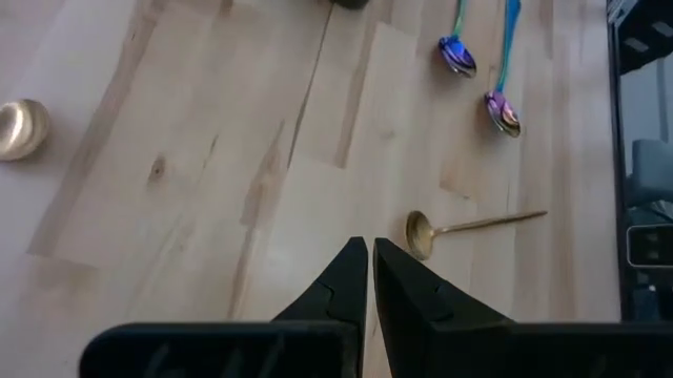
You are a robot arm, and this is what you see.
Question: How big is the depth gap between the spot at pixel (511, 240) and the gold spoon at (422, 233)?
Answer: 4.2 cm

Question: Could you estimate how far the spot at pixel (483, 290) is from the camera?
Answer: 29.2 cm

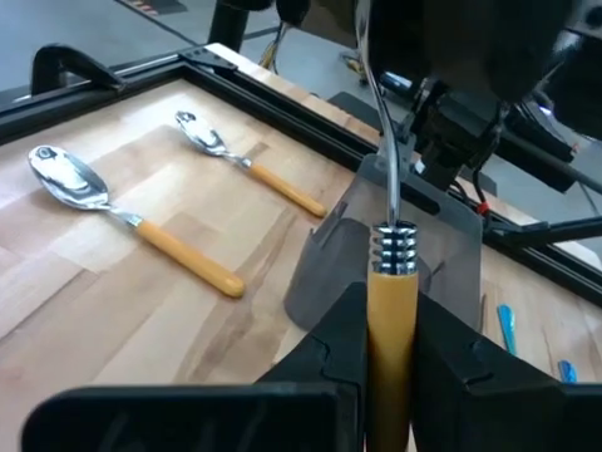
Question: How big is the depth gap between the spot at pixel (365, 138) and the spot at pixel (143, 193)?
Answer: 26.0 cm

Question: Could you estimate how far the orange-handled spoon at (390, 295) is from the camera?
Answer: 7.8 cm

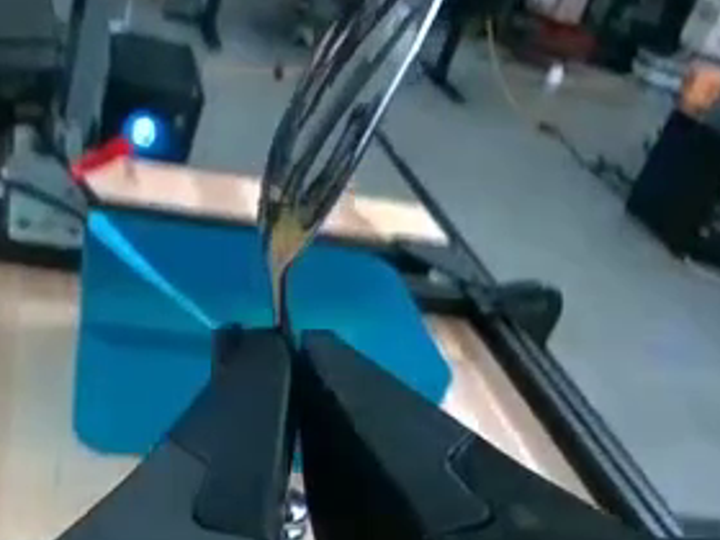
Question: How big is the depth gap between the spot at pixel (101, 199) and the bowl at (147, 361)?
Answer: 19.9 cm

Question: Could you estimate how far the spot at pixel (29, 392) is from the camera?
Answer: 41.1 cm

